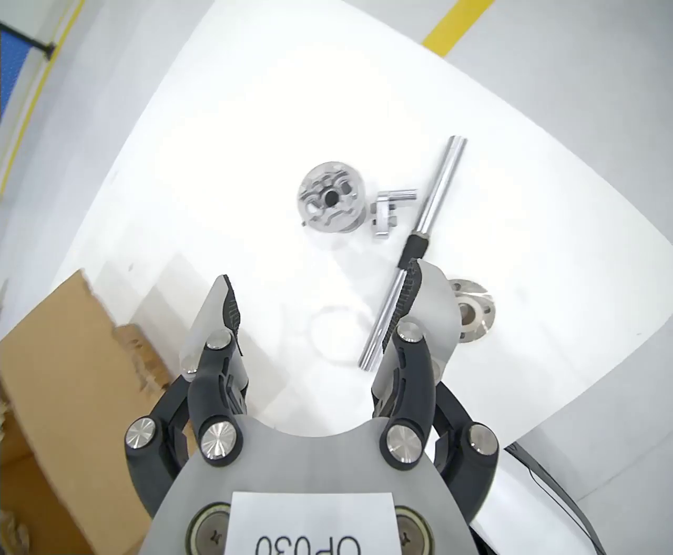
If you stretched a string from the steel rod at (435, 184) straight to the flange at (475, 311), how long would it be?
4.6in
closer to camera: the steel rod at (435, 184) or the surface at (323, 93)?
the steel rod at (435, 184)
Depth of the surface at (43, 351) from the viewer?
8.2in
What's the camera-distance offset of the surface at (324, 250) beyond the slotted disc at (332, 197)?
2.4in
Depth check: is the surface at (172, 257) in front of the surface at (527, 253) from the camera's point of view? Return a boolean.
false
